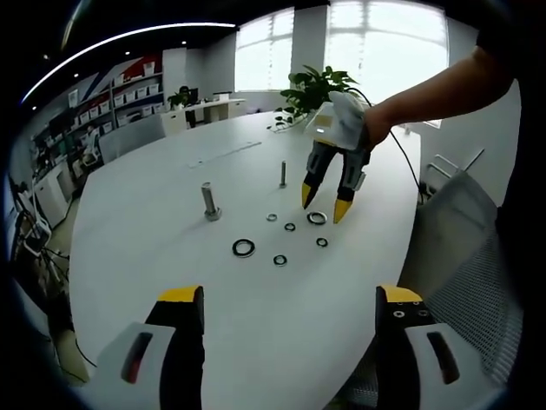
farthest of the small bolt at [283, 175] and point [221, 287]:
small bolt at [283, 175]
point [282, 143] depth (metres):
0.68
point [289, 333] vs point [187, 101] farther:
point [187, 101]
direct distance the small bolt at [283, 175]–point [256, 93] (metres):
3.60
